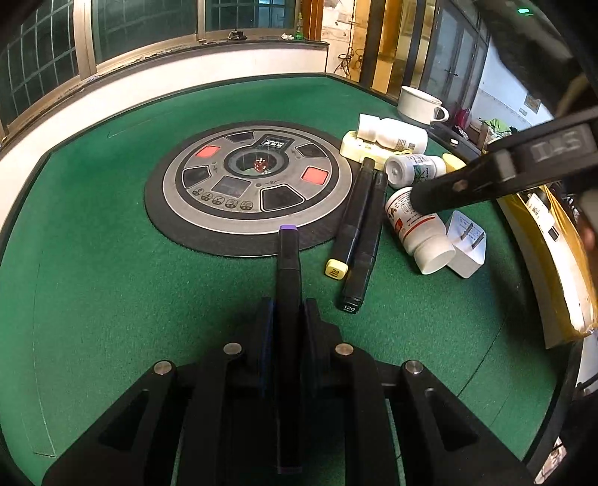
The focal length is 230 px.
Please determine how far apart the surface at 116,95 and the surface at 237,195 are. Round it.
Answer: around 1.15 meters
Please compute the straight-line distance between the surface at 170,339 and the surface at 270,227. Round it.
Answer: around 0.10 meters
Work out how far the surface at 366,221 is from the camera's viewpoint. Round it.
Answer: around 0.16 meters
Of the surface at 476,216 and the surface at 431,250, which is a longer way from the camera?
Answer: the surface at 476,216
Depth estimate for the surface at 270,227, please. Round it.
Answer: around 0.17 meters
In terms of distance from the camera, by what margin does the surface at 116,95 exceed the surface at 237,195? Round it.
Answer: around 0.50 meters
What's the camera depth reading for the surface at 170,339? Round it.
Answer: around 0.11 meters
